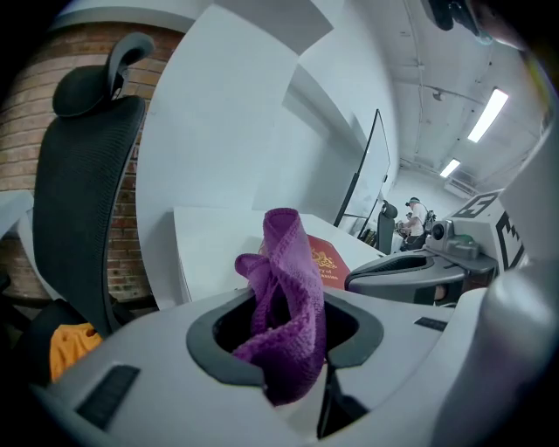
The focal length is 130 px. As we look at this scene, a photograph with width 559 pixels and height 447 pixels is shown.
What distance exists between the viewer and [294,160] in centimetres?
80.9

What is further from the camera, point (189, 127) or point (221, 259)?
point (189, 127)

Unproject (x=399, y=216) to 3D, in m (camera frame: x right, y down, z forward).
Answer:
(4.035, -0.193, 3.549)

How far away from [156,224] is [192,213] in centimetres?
14.1

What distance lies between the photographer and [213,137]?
33.7 cm

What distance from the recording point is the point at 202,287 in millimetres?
156

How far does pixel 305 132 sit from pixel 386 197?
4.608 m

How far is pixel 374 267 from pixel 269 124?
533mm

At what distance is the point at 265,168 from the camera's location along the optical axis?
2.312ft

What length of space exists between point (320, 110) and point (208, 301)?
109.0 centimetres

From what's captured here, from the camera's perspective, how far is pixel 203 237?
10.29 inches

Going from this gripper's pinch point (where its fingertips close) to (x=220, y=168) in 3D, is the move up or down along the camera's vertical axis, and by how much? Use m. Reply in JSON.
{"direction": "up", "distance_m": 0.229}

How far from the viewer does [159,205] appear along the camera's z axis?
317mm

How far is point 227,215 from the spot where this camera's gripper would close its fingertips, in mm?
370

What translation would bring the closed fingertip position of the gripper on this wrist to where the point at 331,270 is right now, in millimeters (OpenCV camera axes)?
(82, 31, 104)

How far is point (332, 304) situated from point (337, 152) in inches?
50.98

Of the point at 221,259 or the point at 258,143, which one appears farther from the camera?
the point at 258,143

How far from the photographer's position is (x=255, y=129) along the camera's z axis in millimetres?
406

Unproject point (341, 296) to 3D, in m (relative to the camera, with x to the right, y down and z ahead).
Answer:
(0.042, 0.051, 0.078)

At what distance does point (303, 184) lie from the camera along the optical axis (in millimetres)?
967

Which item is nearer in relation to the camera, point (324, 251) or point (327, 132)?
point (324, 251)

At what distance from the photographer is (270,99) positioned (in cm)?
37.5

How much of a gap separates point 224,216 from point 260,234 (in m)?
0.138

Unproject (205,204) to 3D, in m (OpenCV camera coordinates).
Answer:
(-0.256, -0.059, 0.418)

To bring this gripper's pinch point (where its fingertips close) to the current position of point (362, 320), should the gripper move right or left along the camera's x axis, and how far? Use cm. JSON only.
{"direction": "right", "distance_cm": 3.3}

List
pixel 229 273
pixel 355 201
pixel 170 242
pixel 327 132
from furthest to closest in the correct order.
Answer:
pixel 355 201
pixel 327 132
pixel 170 242
pixel 229 273

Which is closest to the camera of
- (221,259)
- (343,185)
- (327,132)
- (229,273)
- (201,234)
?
(229,273)
